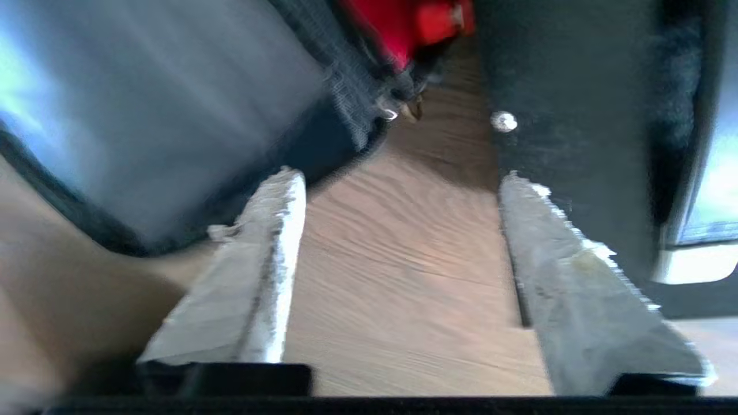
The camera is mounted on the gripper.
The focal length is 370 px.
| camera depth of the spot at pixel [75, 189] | 8.9 in |
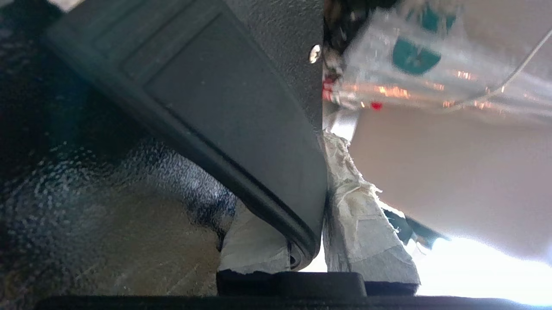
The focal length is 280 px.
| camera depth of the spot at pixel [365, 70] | 23.0 in |
